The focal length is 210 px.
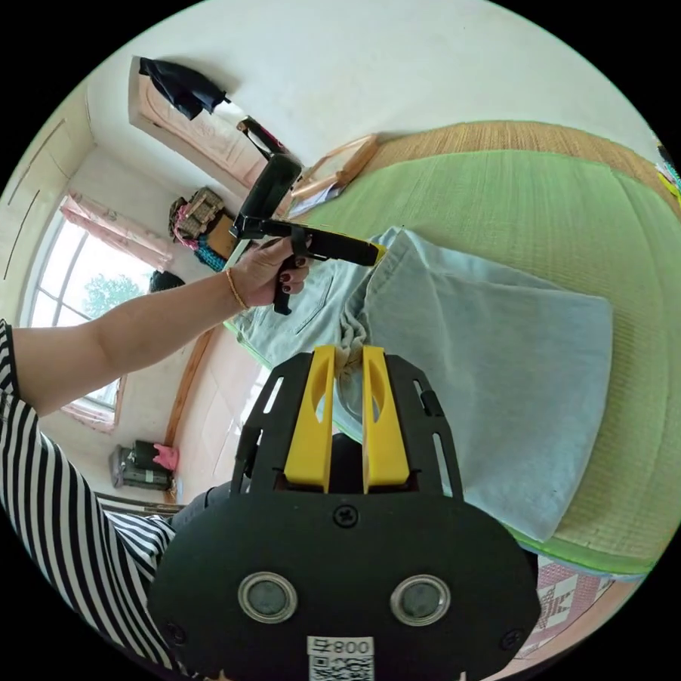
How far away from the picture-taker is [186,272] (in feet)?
9.236

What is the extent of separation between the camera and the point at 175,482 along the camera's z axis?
99.21 inches

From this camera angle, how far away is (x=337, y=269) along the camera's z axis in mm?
553

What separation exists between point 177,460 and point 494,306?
439.2 cm

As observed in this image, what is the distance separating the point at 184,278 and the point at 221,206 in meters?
1.405

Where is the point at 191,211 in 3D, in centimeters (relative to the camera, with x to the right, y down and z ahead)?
(-176.3, -154.3, 190.6)

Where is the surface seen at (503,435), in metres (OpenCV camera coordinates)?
(0.199, 0.112, 0.195)

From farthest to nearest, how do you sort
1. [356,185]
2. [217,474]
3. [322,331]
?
1. [217,474]
2. [356,185]
3. [322,331]

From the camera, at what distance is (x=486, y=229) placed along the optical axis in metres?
0.341

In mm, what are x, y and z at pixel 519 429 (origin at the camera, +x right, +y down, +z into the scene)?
(216, 104, 185)

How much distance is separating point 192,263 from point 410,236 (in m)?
3.657

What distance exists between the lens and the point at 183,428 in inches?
113.37

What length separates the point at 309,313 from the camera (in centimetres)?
53.0

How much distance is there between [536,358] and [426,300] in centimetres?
19.6

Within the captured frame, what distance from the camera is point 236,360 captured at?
2.322 metres

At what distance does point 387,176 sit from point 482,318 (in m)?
0.691

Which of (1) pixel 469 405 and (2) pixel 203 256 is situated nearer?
(1) pixel 469 405

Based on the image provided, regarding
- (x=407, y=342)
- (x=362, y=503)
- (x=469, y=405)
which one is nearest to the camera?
(x=362, y=503)

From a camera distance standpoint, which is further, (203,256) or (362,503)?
(203,256)

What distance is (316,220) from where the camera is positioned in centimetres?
82.0

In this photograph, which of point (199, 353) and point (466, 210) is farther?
point (199, 353)

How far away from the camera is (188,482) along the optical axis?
2.182 m

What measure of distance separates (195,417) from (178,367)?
105.6cm
